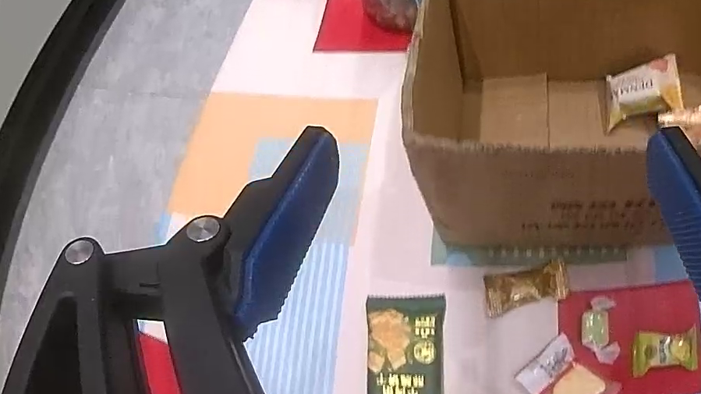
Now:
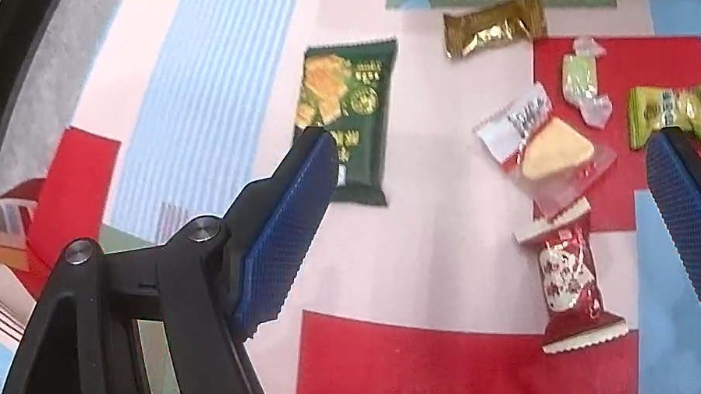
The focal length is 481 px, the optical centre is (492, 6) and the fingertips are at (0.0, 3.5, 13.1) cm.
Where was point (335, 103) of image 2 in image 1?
[400, 353]
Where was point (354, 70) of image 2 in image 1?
[413, 326]
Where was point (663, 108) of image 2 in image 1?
[659, 350]
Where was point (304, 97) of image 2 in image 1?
[372, 346]
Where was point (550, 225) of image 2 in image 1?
out of view
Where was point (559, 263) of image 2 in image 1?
out of view
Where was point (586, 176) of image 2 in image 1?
out of view
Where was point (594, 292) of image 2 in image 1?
out of view
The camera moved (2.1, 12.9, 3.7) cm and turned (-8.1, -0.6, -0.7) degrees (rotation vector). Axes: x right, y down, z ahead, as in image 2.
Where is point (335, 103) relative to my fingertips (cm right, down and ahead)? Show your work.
Match in image 1: (400, 353)
Lens distortion: too large to triangulate
Depth ≈ 22.5 cm
Right of the camera ≈ -7.7 cm
Down from the camera ≈ 4.8 cm
From the fingertips = (right, down, depth) - fingertips = (-7.7, 4.8, 22.5) - (0.0, 3.5, 13.1) = (-7.7, 1.3, 9.4) cm
Is that point where the fingertips would close? no
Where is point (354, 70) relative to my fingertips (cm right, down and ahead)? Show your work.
Match in image 1: (413, 326)
Lens distortion: too large to triangulate
Depth ≈ 23.7 cm
Right of the camera ≈ -7.0 cm
Down from the camera ≈ 3.3 cm
From the fingertips = (right, down, depth) - fingertips = (-7.0, 3.3, 23.7) - (0.0, 3.5, 13.1) = (-7.0, -0.2, 10.6) cm
Is that point where the fingertips would close? no
